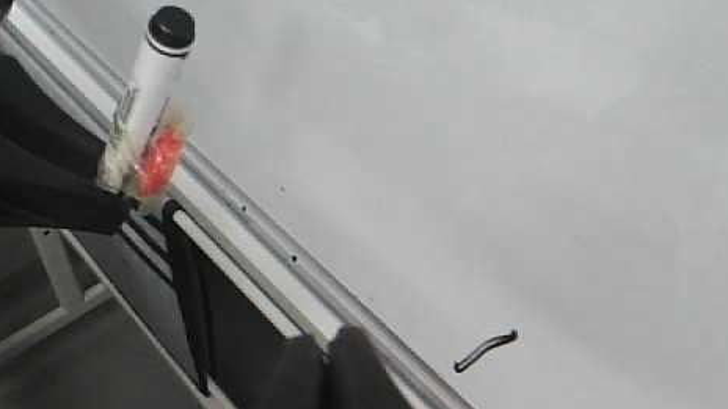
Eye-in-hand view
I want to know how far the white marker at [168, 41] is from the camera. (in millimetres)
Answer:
Approximately 249 millimetres.
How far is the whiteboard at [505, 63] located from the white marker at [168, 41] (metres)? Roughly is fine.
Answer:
Approximately 0.11 metres.
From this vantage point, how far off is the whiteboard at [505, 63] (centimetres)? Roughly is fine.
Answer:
Approximately 23 centimetres.
